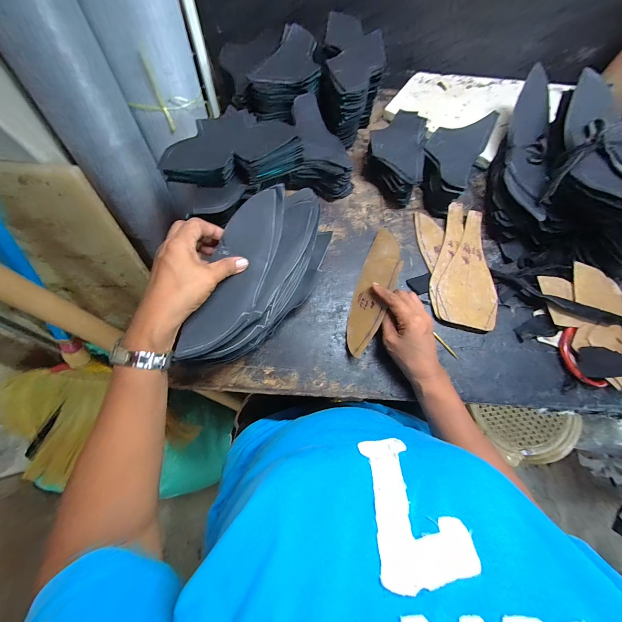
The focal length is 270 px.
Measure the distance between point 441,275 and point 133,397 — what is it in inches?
17.25

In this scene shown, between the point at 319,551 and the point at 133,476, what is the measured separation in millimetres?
173

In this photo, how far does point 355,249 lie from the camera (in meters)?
0.45

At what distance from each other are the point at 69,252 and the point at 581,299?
886 mm

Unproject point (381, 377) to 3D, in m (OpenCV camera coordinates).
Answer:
(0.102, 0.096, 0.386)

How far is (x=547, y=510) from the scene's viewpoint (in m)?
0.99

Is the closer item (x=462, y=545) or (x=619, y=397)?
(x=462, y=545)

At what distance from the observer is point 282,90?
0.43 metres

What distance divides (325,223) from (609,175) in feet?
1.25

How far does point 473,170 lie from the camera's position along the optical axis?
508 millimetres

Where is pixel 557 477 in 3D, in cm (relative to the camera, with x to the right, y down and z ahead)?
(95.7, 64.8, 103.7)

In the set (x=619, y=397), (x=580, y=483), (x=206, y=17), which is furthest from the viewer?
(x=580, y=483)

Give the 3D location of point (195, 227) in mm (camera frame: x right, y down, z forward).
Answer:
(-126, -91, 293)

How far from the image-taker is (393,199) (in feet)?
1.50

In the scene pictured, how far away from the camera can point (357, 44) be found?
452 millimetres

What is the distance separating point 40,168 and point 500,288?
0.70 m

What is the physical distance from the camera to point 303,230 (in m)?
0.36

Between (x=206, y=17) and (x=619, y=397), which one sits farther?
(x=206, y=17)

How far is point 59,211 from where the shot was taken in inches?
17.06

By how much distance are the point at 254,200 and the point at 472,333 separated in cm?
37.1

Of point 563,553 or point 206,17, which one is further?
point 206,17

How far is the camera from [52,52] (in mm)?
311

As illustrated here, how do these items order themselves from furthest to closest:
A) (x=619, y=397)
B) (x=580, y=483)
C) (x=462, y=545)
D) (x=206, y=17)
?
(x=580, y=483) > (x=206, y=17) > (x=619, y=397) > (x=462, y=545)
